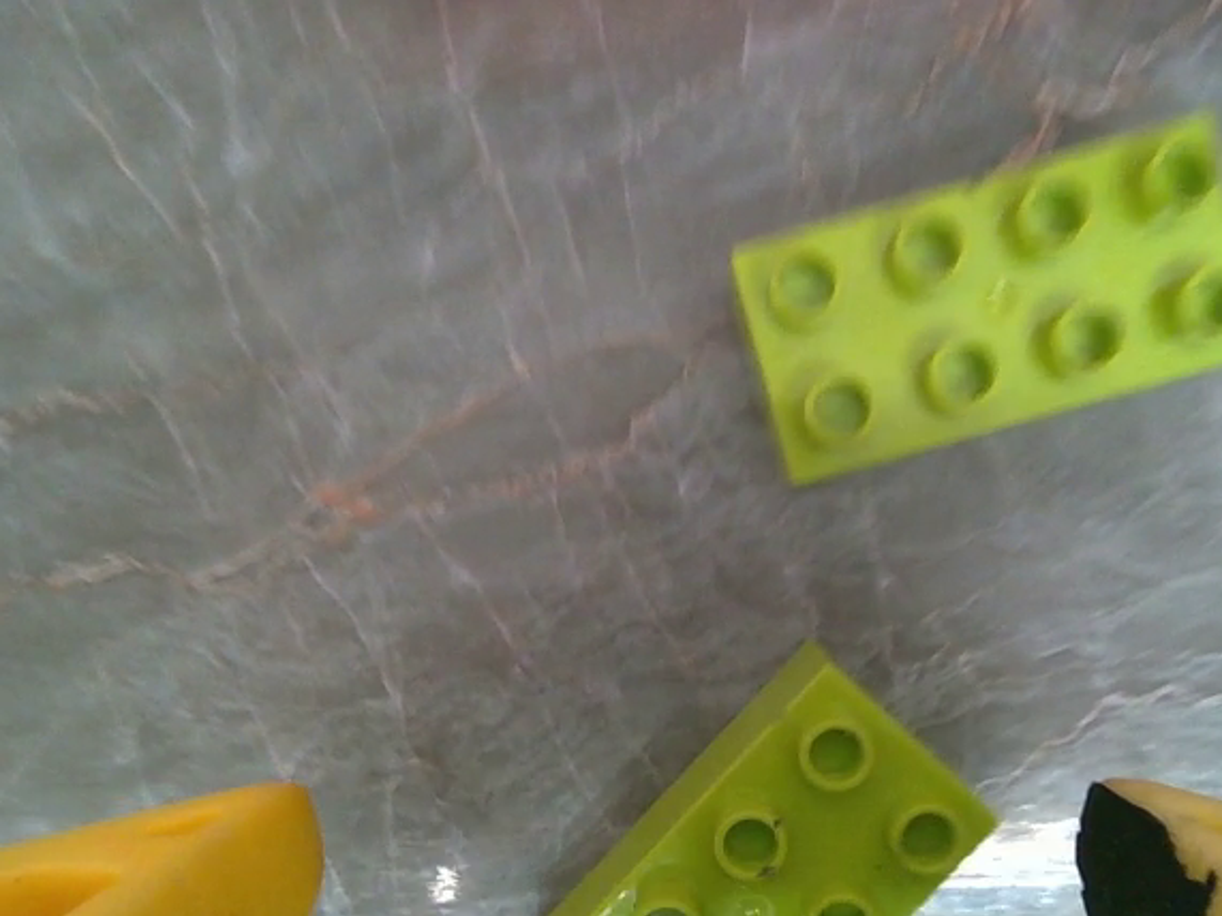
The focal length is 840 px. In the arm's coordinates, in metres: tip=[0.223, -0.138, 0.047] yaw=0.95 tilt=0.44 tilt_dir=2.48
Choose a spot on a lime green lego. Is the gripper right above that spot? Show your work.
Lime green lego: at (964, 311)
Going straight down, the gripper lands at: (683, 744)
Gap right in the picture ≈ 0.037 m
Gap up in the picture ≈ 0.061 m
Picture right, in the arm's axes = (cos(yaw), sin(yaw)) = (cos(0.95), sin(0.95)) = (0.582, 0.813)
Picture up, in the arm's axes = (-sin(yaw), cos(yaw)) = (-0.813, 0.582)
Move = gap right × picture right + gap up × picture up = 0.037 × (0.582, 0.813) + 0.061 × (-0.813, 0.582) = (-0.028, 0.066) m
Target = tip + move = (0.223, -0.138) + (-0.028, 0.066) = (0.195, -0.072) m
Length of the move = √((-0.028)² + 0.066²) = 0.072 m
Lined up (within 0.02 m)? 0.072 ≥ 0.02, so no
